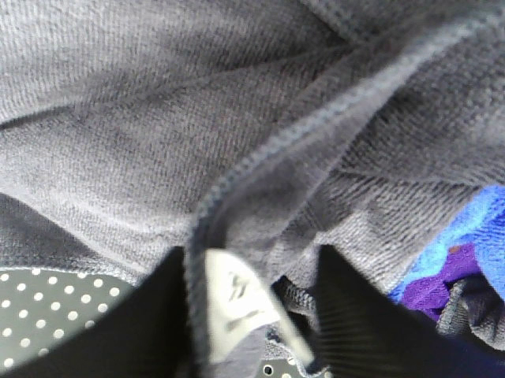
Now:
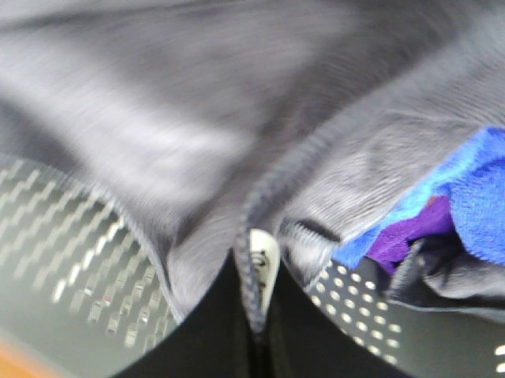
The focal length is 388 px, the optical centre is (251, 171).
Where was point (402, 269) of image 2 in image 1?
[446, 317]
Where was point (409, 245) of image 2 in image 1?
[448, 289]
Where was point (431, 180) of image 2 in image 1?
[443, 238]
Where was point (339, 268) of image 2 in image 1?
hidden
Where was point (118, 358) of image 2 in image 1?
out of view
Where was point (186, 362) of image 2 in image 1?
on the gripper
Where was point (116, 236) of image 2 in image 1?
hidden
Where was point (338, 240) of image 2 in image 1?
hidden
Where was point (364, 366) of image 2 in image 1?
on the gripper
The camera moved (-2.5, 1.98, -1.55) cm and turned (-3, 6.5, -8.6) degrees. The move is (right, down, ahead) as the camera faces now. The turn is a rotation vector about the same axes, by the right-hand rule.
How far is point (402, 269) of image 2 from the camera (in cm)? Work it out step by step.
In image 1: (446, 317)
Lens distortion: small
Without the rotation = (446, 317) rotated by (3, -6.5, 8.6) degrees = (370, 311)
Disparity in y = 311 - 269 = 42 px
Pixels from centre = 311 - 171 = 140 px
Depth = (focal length · move down - pixels from centre · move ahead) / disparity = (388 · 1.98 - 140 · (-1.55)) / 42 = (768.24 - (-217)) / 42 = 985.24 / 42 = 23.5 cm
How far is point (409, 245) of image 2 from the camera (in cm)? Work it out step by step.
In image 1: (448, 289)
Lens distortion: small
Without the rotation = (448, 289) rotated by (3, -6.5, 8.6) degrees = (376, 285)
Disparity in y = 285 - 245 = 40 px
Pixels from centre = 285 - 171 = 114 px
Depth = (focal length · move down - pixels from centre · move ahead) / disparity = (388 · 1.98 - 114 · (-1.55)) / 40 = (768.24 - (-176.7)) / 40 = 944.94 / 40 = 23.6 cm
